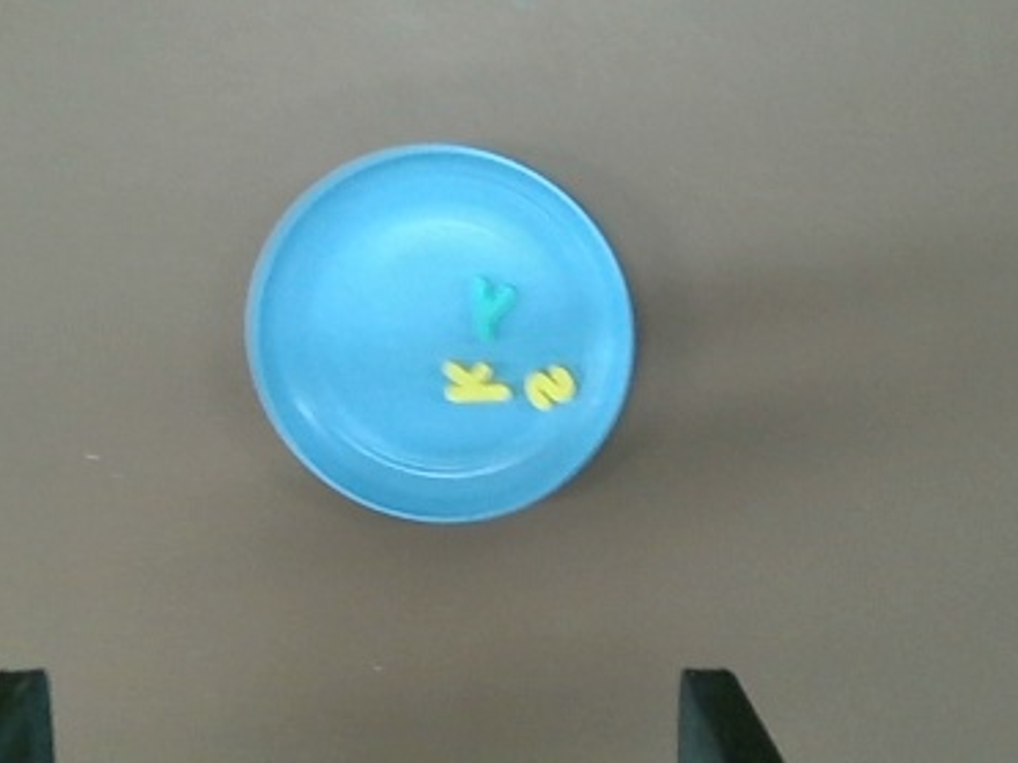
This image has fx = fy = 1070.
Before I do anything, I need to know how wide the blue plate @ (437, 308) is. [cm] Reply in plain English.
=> I'd say 19.7 cm.
